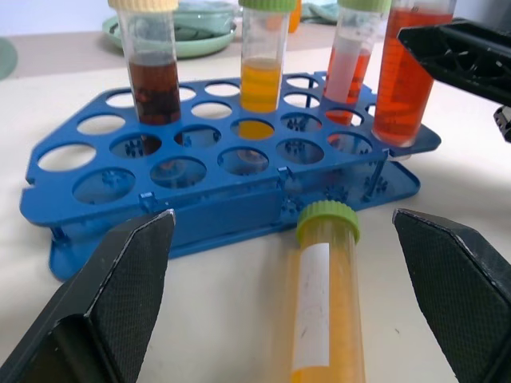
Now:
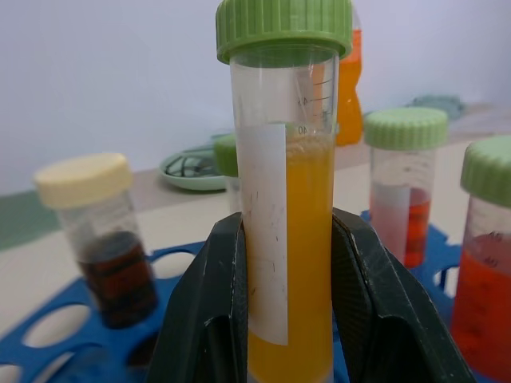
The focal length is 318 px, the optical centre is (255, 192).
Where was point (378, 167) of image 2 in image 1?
[345, 25]
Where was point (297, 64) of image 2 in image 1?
out of view
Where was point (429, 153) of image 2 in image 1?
[378, 18]
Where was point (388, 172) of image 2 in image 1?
[351, 29]
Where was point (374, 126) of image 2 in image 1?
out of view
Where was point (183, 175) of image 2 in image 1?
hidden
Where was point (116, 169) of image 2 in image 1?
out of view
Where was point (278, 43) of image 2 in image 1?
out of view
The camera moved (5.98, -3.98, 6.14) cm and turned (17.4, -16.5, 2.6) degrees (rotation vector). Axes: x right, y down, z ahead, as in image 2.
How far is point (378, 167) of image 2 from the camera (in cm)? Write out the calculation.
In image 1: (345, 25)
Lens distortion: small
Without the rotation = (345, 25) rotated by (-17.4, 16.5, -2.6) degrees = (433, 116)
Disparity in x = 433 − 378 = 55 px
Pixels from centre = 433 − 255 = 178 px
Depth = (focal length × move right − pixels from centre × move ahead) / disparity = (318 × 5.98 − 178 × 6.14) / 55 = (1901.64 − 1092.92) / 55 = 808.72 / 55 = 14.7 cm
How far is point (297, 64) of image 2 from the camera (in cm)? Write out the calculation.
In image 1: out of view, so can't triangulate
Depth by eye ≈ 7.5 cm
